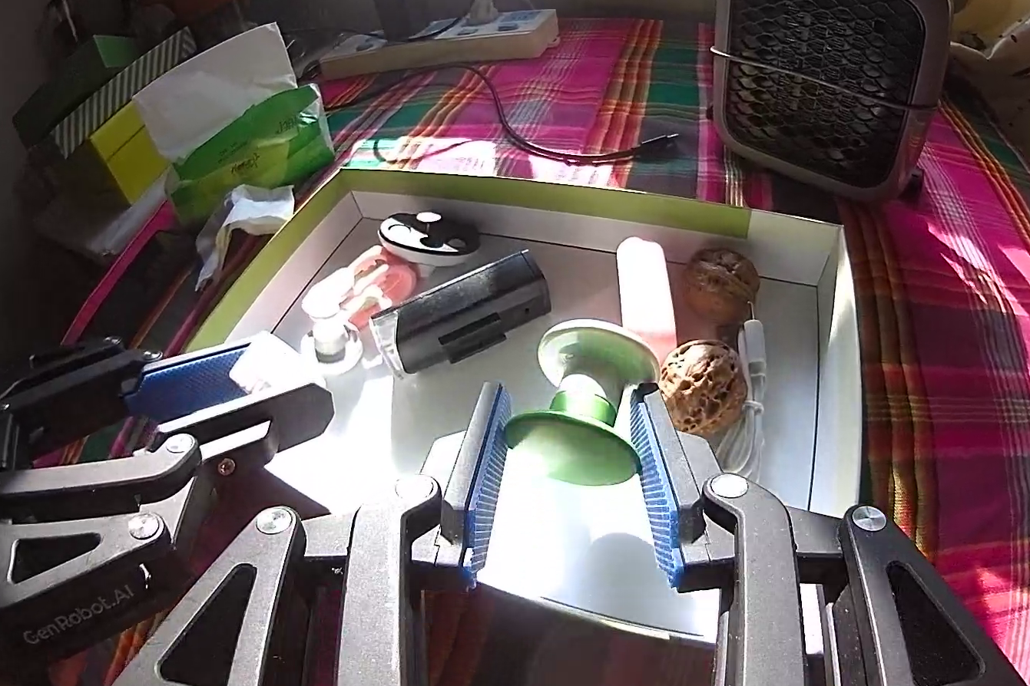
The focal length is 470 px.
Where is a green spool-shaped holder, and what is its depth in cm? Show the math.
Location: (591, 361)
Edges: (566, 481), (597, 320)
Size in pixels = sqrt((597 - 566)^2 + (481 - 320)^2) = 164 px
Physical size ≈ 4.0 cm
Depth = focal length * physical size / size in pixels = 470 * 4.0 / 164 = 11.5 cm
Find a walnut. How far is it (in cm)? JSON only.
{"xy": [703, 385], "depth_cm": 13.1}
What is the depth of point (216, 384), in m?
0.114
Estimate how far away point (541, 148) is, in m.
0.269
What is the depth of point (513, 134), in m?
0.283
